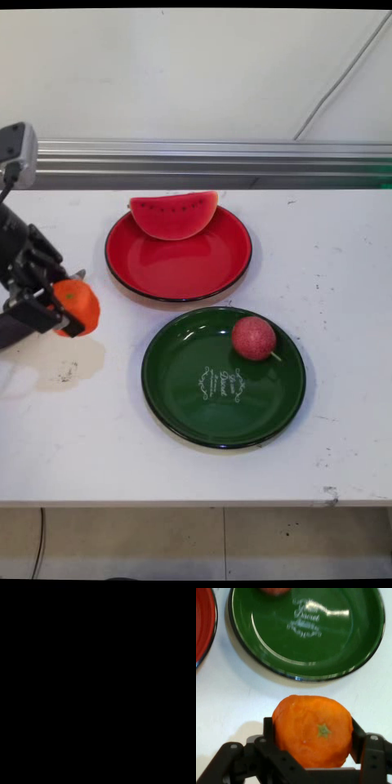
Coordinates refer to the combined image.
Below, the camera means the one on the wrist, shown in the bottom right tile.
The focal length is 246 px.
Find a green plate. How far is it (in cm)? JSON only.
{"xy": [344, 649], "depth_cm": 37.2}
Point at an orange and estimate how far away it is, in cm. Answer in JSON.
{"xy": [312, 730], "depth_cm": 14.8}
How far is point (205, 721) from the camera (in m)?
0.331
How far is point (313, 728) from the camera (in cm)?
14.9
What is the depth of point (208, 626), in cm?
33.7
